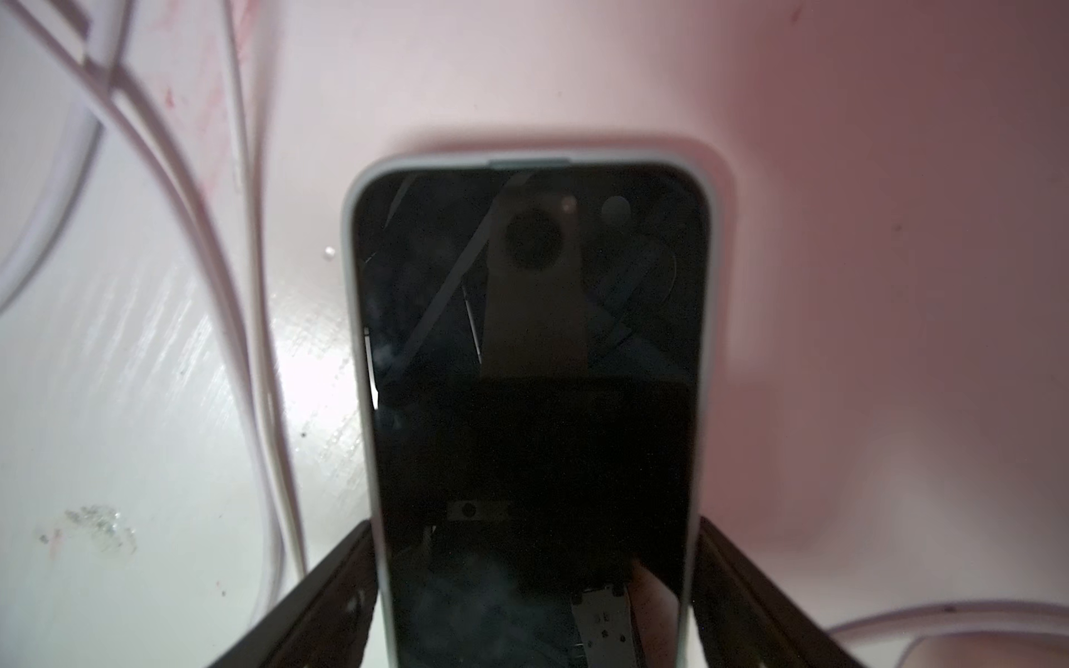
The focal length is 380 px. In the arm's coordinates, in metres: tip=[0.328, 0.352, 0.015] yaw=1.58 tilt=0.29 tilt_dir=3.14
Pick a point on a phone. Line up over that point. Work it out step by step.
Phone: at (529, 268)
Where the gripper would land: (529, 540)
Gap right in the picture ≈ -0.001 m
Gap up in the picture ≈ 0.064 m
Picture right, in the arm's axes = (cos(yaw), sin(yaw)) = (cos(1.58), sin(1.58)) = (-0.009, 1.000)
Picture up, in the arm's axes = (-sin(yaw), cos(yaw)) = (-1.000, -0.009)
Move = gap right * picture right + gap up * picture up = -0.001 * (-0.009, 1.000) + 0.064 * (-1.000, -0.009) = (-0.064, -0.002) m
Target = tip + move = (0.328, 0.352) + (-0.064, -0.002) = (0.264, 0.350) m
Distance to move = sqrt((-0.064)^2 + (-0.002)^2) = 0.064 m
Lined up before the move (within 0.02 m)? 0.064 >= 0.02, so no
